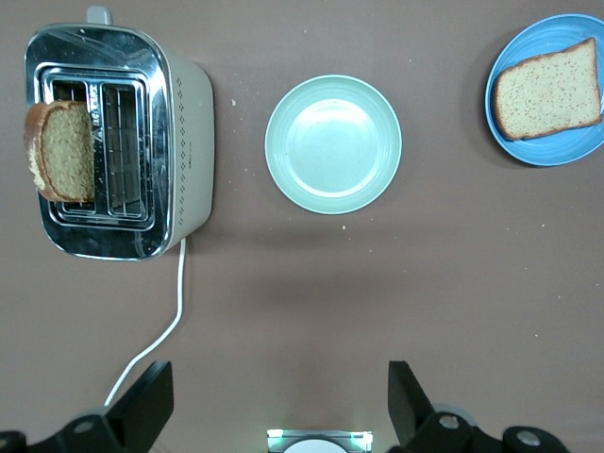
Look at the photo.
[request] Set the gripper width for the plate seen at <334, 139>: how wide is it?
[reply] 19.9 centimeters
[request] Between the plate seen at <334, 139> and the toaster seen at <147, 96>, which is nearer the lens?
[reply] the toaster
